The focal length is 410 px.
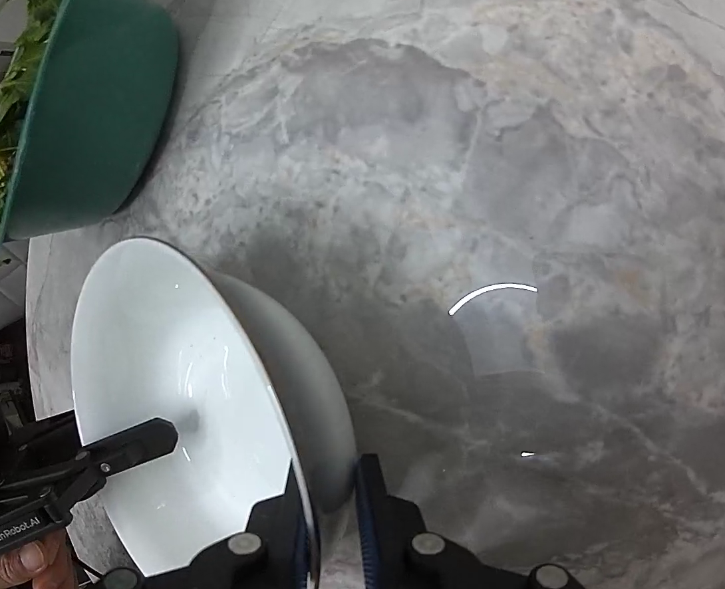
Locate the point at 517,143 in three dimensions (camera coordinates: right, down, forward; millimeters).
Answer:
(46, -46, 110)

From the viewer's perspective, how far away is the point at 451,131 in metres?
0.121

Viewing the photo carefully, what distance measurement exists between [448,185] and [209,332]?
0.382 ft

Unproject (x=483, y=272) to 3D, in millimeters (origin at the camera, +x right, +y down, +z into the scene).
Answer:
(35, -7, 115)

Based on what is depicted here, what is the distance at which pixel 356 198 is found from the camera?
13.9 centimetres

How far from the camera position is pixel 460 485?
0.113m

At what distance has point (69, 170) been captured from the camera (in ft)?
0.535

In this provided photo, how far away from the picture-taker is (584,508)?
9.2 centimetres

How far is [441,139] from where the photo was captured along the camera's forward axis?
0.123 meters

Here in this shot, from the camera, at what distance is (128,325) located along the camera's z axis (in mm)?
162

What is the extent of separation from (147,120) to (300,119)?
0.099 metres

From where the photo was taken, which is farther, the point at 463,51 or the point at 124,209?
the point at 124,209

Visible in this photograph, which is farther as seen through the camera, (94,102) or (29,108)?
(94,102)

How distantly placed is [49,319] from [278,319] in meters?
0.374

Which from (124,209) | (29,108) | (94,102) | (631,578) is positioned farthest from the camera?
(124,209)

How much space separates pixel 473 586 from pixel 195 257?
17.9cm

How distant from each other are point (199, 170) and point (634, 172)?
18.6 cm

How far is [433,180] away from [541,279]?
4.5 centimetres

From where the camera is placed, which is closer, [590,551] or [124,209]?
[590,551]

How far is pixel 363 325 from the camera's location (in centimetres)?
13.5

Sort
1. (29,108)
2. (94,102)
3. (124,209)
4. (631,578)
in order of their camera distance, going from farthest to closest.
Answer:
(124,209), (94,102), (29,108), (631,578)

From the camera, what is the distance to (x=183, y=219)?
0.194 metres

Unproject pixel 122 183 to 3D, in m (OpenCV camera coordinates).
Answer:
(-0.136, -0.070, 0.202)
